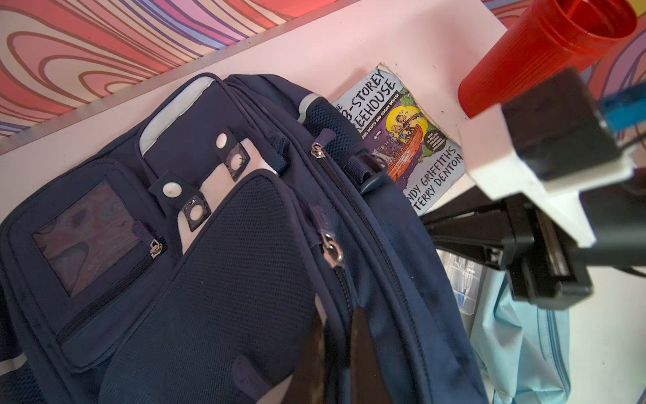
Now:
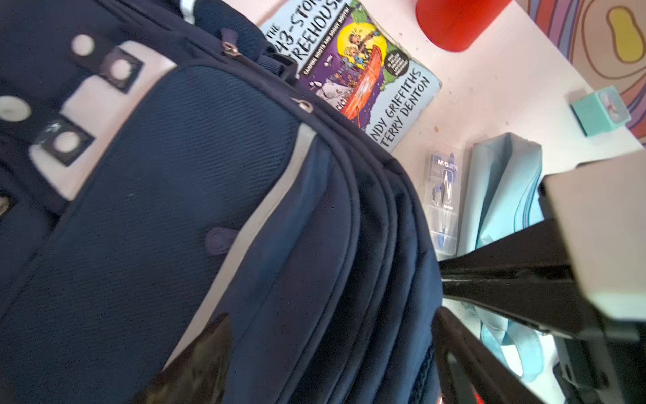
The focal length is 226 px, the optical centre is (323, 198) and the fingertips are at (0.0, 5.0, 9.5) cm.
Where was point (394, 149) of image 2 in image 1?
[425, 212]
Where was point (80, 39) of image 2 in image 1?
[221, 136]
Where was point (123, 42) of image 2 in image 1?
[244, 139]
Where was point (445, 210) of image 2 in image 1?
[467, 273]
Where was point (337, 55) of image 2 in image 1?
[385, 130]
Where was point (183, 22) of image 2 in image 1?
[293, 121]
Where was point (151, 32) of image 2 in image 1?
[260, 135]
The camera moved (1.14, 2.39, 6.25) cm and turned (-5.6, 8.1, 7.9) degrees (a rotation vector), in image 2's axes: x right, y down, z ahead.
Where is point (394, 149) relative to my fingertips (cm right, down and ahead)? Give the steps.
Same point in image 1: (425, 212)
Lens distortion: small, but non-square pixels can throw off triangulation
Depth by eye ≈ 28.3 cm
Right of the camera ≈ 8.8 cm
Down from the camera ≈ -5.8 cm
From the fingertips = (right, down, depth) - fingertips = (8.8, -5.8, 28.3) - (0.0, 5.0, 9.5) = (8.8, -10.8, 18.8) cm
Between the fingers? no
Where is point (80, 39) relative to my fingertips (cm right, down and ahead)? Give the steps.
Same point in image 1: (221, 136)
Lens distortion: small
With the camera's turn undone = (221, 136) rotated by (5.6, -8.1, -7.9) degrees = (165, 124)
Parallax in x = 165 - 80 = 85 px
Pixels from centre = 165 - 323 = -158 px
Depth = (focal length · move right - pixels from centre · move ahead) / parallax = (226 · 1.14 - (-158) · 6.25) / 85 = (257.64 - (-987.5)) / 85 = 1245.14 / 85 = 14.6 cm
Right of the camera ≈ -15.8 cm
Down from the camera ≈ -9.6 cm
From the fingertips = (right, down, depth) - fingertips = (-15.8, -9.6, 14.6) - (0.0, 5.0, 9.5) = (-15.8, -14.6, 5.1) cm
Between the fingers? no
